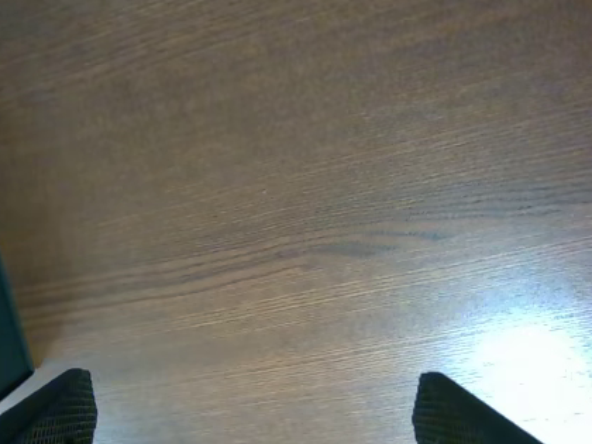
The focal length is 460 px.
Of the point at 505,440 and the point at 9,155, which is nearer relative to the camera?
the point at 505,440

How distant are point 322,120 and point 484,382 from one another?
0.745ft

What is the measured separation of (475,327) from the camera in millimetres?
344

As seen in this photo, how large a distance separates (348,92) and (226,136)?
0.298 ft

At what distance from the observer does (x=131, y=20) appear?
1.039 ft

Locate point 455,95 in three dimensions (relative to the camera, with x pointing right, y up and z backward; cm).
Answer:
(10.6, 8.5, -31.8)

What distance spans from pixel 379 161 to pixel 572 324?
180 mm

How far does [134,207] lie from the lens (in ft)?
1.112

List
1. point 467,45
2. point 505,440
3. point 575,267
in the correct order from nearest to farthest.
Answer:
point 505,440 < point 467,45 < point 575,267

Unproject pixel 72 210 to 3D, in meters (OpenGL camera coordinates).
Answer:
(-0.174, 0.009, -0.341)

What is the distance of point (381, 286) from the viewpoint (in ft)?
1.120

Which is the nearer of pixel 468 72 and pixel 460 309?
pixel 468 72

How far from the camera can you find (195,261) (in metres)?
0.344

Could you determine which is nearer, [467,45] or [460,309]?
[467,45]

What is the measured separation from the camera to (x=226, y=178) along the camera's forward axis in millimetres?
333

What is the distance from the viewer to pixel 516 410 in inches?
13.90

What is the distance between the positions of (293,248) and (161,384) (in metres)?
0.157

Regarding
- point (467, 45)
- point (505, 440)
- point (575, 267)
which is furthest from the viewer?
point (575, 267)

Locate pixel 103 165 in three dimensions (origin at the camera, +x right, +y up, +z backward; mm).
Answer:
(-146, 43, -335)

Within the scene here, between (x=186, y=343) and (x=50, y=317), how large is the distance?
0.382 ft

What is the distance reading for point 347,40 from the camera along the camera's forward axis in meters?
0.314

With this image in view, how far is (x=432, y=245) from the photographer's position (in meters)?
0.335

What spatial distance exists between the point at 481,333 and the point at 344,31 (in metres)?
0.235
